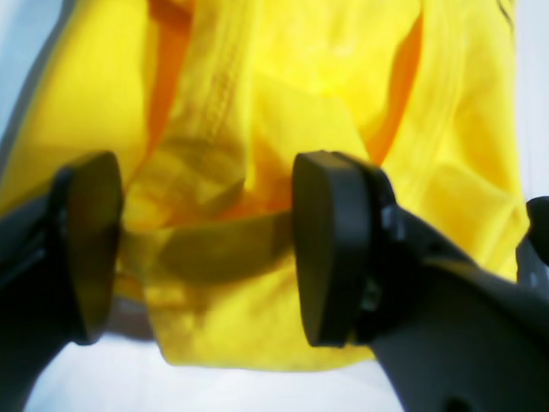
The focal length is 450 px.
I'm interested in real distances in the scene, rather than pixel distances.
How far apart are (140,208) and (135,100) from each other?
0.094 feet

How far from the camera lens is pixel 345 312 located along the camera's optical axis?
0.086 metres

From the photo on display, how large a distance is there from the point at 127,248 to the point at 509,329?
81mm

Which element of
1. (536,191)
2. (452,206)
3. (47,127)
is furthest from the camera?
(536,191)

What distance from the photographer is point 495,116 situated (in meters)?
0.154

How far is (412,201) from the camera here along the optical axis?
14.4 cm

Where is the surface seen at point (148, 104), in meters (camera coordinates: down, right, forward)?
(-0.027, -0.034, 0.116)

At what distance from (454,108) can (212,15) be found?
8.4cm

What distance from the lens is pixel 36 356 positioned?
0.077 metres

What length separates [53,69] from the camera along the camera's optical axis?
0.105 meters

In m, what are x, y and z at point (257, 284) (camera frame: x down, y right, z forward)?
(0.020, -0.005, 0.117)

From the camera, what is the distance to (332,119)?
0.128 m

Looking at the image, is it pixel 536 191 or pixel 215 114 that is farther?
pixel 536 191

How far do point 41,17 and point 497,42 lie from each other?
146 millimetres

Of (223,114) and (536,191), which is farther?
(536,191)

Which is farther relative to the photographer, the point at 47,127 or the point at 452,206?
the point at 452,206

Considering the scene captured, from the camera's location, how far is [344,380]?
185mm

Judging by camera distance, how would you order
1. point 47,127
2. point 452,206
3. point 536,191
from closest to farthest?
point 47,127 → point 452,206 → point 536,191

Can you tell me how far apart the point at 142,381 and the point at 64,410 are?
23 millimetres

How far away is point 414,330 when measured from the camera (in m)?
0.081

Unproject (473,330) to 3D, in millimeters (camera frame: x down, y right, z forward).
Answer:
(18, 28, 69)

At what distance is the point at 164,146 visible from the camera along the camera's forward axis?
0.110 m

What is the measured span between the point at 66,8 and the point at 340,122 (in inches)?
3.39
